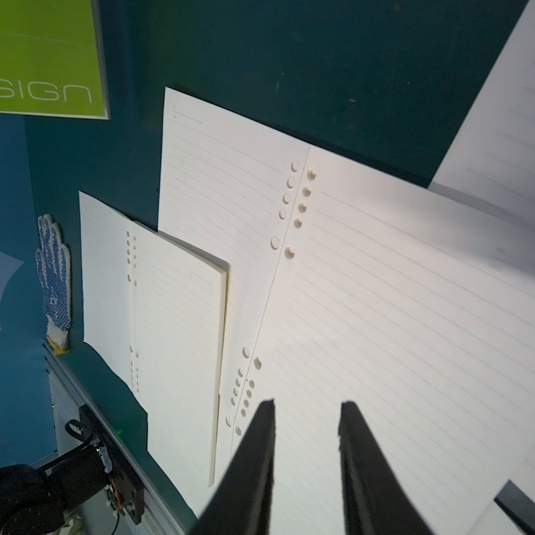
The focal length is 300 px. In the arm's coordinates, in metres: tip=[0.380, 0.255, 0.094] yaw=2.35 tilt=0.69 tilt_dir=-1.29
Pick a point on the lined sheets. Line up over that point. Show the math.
Lined sheets: at (406, 301)
Spot straight below the gripper: (390, 341)
Gap right in the picture ≈ 0.008 m
Gap up in the picture ≈ 0.022 m
Picture right, in the arm's axes = (cos(yaw), sin(yaw)) = (cos(2.35), sin(2.35)) = (-0.703, 0.711)
Picture up, in the arm's axes = (-sin(yaw), cos(yaw)) = (-0.711, -0.703)
Move = gap right × picture right + gap up × picture up = 0.008 × (-0.703, 0.711) + 0.022 × (-0.711, -0.703) = (-0.021, -0.010) m
New position = tip + move = (0.380, 0.255) + (-0.021, -0.010) = (0.359, 0.245) m
Distance to move = √((-0.021)² + (-0.010)²) = 0.023 m
Already lined up (within 0.02 m)? 0.023 ≥ 0.02, so no
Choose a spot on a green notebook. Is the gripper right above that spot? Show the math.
Green notebook: at (2, 56)
Spot straight below the gripper: (390, 341)
Gap right in the picture ≈ -0.278 m
Gap up in the picture ≈ 0.170 m
Picture right, in the arm's axes = (cos(yaw), sin(yaw)) = (cos(2.35), sin(2.35)) = (-0.703, 0.711)
Picture up, in the arm's axes = (-sin(yaw), cos(yaw)) = (-0.711, -0.703)
Move = gap right × picture right + gap up × picture up = -0.278 × (-0.703, 0.711) + 0.170 × (-0.711, -0.703) = (0.075, -0.317) m
New position = tip + move = (0.380, 0.255) + (0.075, -0.317) = (0.455, -0.062) m
Distance to move = √(0.075² + (-0.317)²) = 0.326 m
Lined up (within 0.02 m)? 0.326 ≥ 0.02, so no
